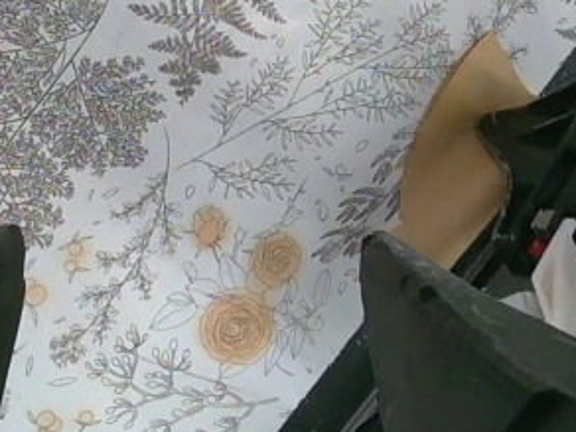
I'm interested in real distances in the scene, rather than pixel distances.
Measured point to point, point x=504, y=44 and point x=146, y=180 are 8 inches apart.
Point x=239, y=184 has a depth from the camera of 15 inches.
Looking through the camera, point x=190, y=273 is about 15 inches away.
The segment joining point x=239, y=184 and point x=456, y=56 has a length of 5 inches.
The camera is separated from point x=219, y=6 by 14 inches.
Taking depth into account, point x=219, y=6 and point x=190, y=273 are 5 inches apart.
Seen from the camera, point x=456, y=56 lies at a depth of 16 inches.
